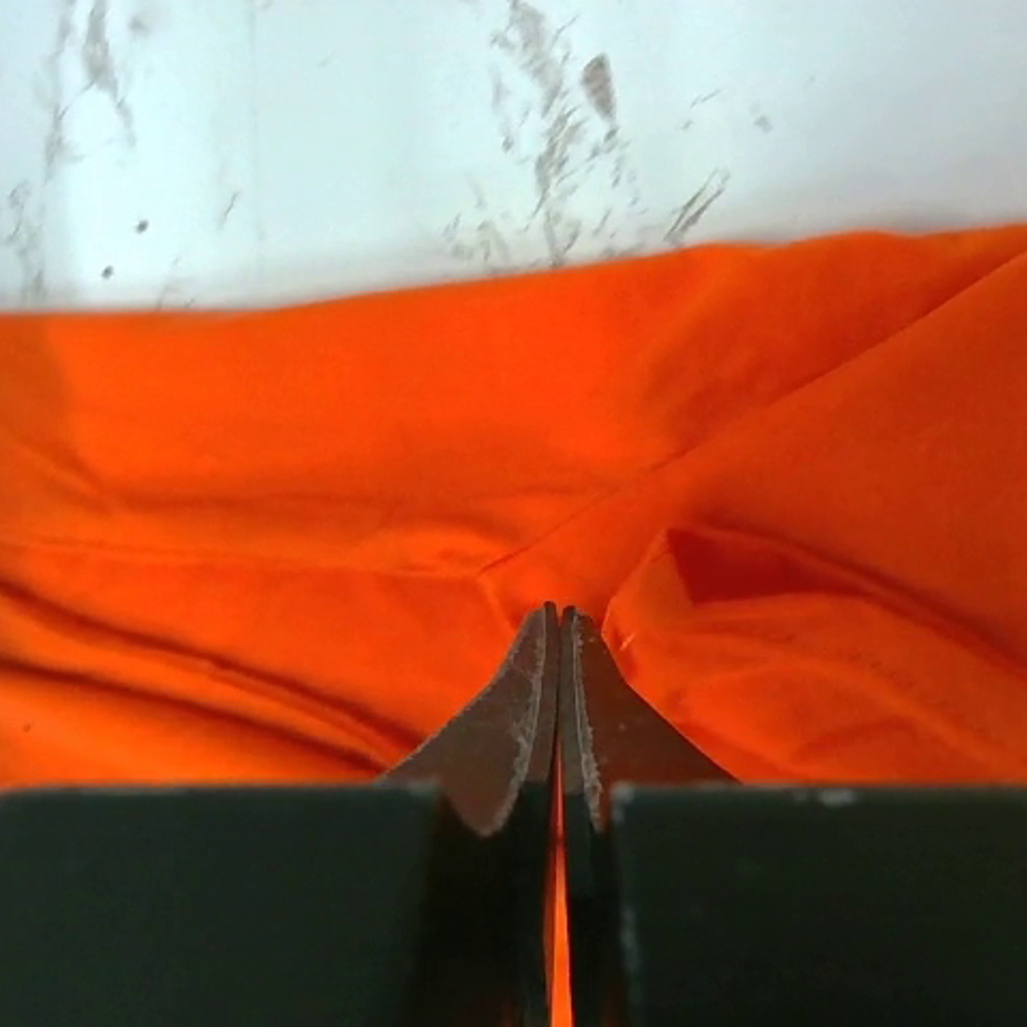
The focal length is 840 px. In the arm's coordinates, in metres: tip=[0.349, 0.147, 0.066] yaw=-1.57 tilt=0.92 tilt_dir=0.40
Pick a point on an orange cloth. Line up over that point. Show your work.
Orange cloth: at (901, 508)
Spot straight below the gripper: (631, 606)
Offset right in the image ≈ 0.053 m
Offset up in the image ≈ 0.021 m
Image right, in the arm's axes = (cos(yaw), sin(yaw)) = (cos(-1.57), sin(-1.57)) = (0.001, -1.000)
Image up, in the arm's axes = (-sin(yaw), cos(yaw)) = (1.000, 0.001)
Move = offset right × image right + offset up × image up = 0.053 × (0.001, -1.000) + 0.021 × (1.000, 0.001) = (0.021, -0.053) m
New position = tip + move = (0.349, 0.147) + (0.021, -0.053) = (0.370, 0.094) m
Length of the move = √(0.021² + (-0.053)²) = 0.057 m
Already lined up (within 0.02 m)? 0.057 ≥ 0.02, so no
